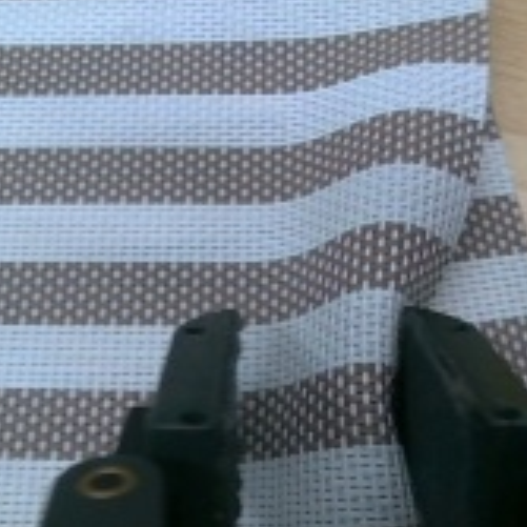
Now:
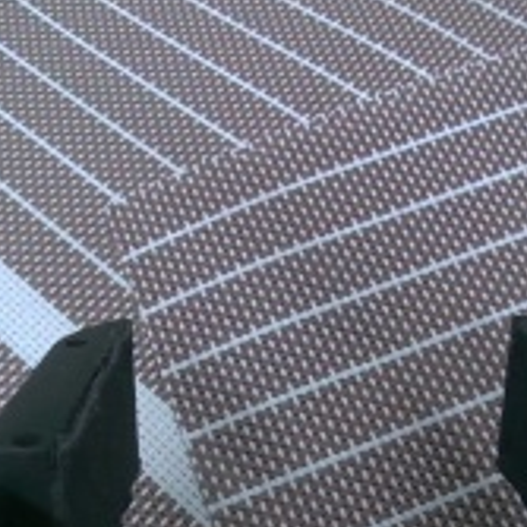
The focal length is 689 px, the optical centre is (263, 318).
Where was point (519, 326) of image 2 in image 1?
on the gripper
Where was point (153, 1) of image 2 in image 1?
out of view
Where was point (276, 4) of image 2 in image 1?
out of view
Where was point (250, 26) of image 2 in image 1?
out of view
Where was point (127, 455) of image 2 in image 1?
on the gripper
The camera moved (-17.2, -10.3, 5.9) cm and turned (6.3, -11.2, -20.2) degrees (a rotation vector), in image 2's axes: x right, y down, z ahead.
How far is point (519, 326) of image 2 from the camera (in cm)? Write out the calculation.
In image 1: it moves with the camera, so can't triangulate
Estimated depth ≈ 8.9 cm
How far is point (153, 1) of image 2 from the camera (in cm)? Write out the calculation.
In image 1: out of view, so can't triangulate
Estimated depth ≈ 16.4 cm
